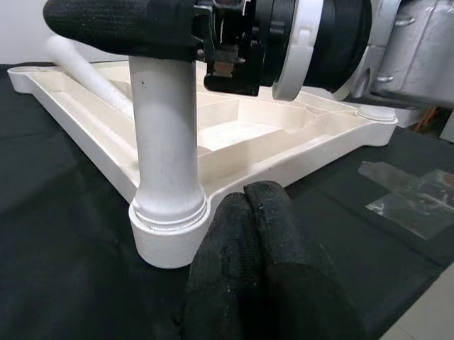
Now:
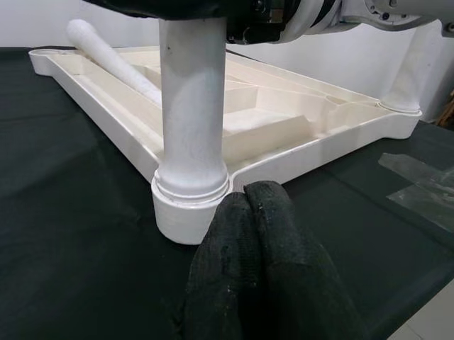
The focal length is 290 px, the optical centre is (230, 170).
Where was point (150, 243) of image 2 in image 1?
[130, 268]
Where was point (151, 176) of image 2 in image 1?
[130, 199]
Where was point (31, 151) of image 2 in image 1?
[8, 175]
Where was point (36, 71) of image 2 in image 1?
[15, 89]
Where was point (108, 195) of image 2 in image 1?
[88, 219]
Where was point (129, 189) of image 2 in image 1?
[109, 212]
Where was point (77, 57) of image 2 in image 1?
[56, 73]
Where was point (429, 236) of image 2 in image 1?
[406, 246]
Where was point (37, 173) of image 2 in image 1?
[14, 199]
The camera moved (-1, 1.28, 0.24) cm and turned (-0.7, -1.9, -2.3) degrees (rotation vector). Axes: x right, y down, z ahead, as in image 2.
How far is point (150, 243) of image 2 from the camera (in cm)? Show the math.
Same point in image 1: (130, 268)
Lens distortion: small
Corrected for the turn = (130, 268) rotated by (0.7, 1.9, 2.3) degrees = (137, 259)
Disparity in y = 259 − 243 = 16 px
Pixels from centre = 259 − 170 = 89 px
Depth = (focal length × move down − pixels from centre × move ahead) / disparity = (290 × 1.28 − 89 × 0.24) / 16 = (371.2 − 21.36) / 16 = 349.84 / 16 = 21.9 cm
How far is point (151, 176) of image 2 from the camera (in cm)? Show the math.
Same point in image 1: (130, 199)
Lens distortion: small
Corrected for the turn = (130, 199) rotated by (0.7, 1.9, 2.3) degrees = (140, 191)
Disparity in y = 191 − 176 = 15 px
Pixels from centre = 191 − 170 = 21 px
Depth = (focal length × move down − pixels from centre × move ahead) / disparity = (290 × 1.28 − 21 × 0.24) / 15 = (371.2 − 5.04) / 15 = 366.16 / 15 = 24.4 cm
